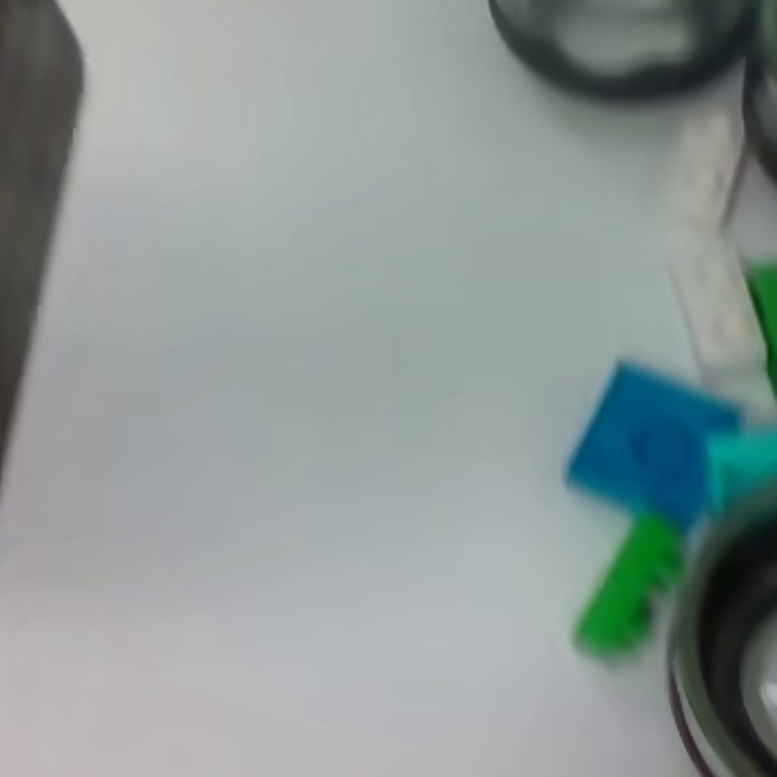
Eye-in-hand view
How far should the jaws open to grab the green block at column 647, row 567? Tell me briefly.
About 12 millimeters.
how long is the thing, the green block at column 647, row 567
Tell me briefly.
Around 33 millimeters long.
